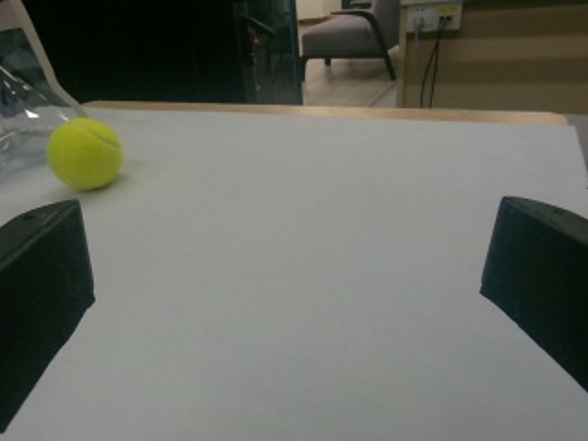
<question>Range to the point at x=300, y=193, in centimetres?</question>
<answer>32.1cm</answer>
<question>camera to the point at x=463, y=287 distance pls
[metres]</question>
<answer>0.214m</answer>
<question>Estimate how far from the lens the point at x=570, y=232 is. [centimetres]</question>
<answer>7.5cm</answer>
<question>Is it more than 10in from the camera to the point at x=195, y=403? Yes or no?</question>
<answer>No</answer>
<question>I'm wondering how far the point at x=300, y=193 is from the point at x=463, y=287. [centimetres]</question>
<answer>14.6cm</answer>
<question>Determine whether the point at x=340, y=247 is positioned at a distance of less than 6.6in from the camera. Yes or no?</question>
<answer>No</answer>
